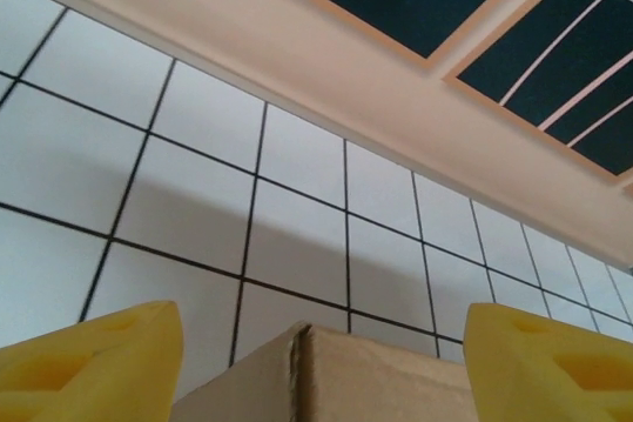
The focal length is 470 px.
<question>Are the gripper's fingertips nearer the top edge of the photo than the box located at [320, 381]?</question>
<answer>Yes.</answer>
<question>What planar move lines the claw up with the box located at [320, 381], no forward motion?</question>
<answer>Left 0mm, then down 68mm.</answer>
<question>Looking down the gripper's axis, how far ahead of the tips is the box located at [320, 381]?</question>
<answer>40mm.</answer>
